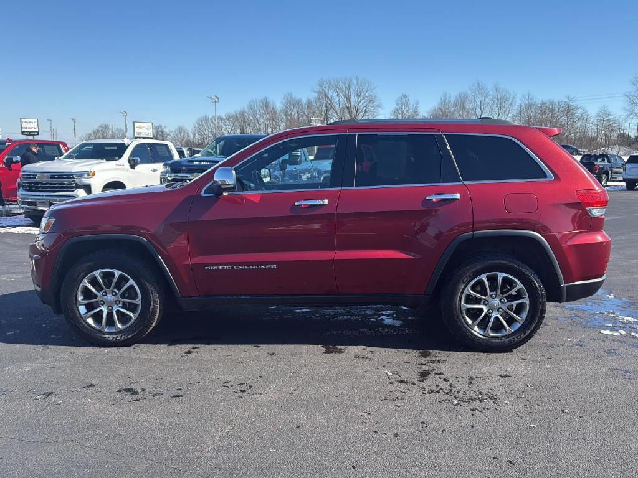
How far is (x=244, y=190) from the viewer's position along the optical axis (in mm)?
4395

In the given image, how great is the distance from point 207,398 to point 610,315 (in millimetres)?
4179

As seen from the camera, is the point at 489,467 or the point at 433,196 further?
the point at 433,196

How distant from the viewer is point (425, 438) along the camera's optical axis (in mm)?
3059

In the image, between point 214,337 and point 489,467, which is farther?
point 214,337

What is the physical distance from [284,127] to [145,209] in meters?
68.9

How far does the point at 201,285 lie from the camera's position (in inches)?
173

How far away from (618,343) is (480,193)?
1.87 metres

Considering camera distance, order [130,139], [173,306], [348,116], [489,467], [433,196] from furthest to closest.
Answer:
1. [348,116]
2. [130,139]
3. [173,306]
4. [433,196]
5. [489,467]

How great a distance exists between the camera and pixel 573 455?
288cm

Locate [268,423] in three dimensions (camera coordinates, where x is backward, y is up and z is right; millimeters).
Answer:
(-3242, -1144, -314)

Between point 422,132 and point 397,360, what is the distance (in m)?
1.91

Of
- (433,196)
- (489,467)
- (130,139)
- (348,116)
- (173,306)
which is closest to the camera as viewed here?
(489,467)

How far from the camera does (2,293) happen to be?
632cm

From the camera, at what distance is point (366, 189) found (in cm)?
429

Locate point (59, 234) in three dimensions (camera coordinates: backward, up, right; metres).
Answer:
(-4.45, 0.04, -2.20)

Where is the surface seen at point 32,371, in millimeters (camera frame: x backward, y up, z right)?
(-4043, -1022, -2210)

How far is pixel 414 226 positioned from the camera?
421 cm

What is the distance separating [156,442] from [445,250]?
254 centimetres

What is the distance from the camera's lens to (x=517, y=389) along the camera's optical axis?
369 cm

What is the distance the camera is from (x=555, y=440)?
303 cm

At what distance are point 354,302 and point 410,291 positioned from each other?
0.47 metres

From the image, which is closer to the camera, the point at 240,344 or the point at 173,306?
the point at 240,344
